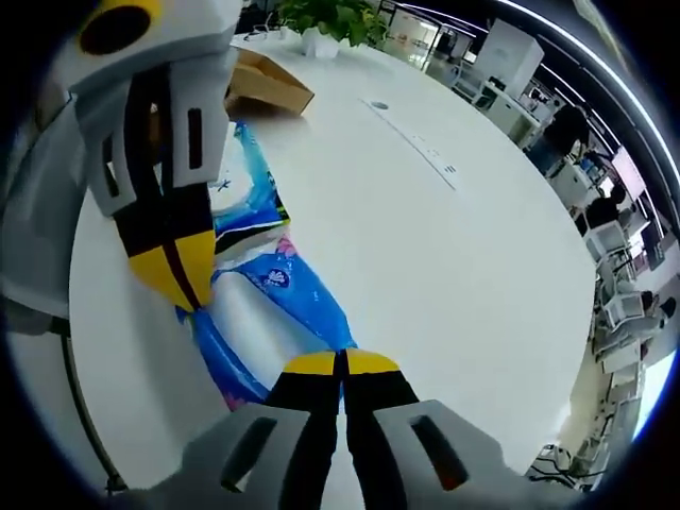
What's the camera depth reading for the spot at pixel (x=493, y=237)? ~273 mm
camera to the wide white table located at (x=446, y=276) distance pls ~222 mm
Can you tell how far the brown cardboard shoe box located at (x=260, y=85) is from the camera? ~219 mm
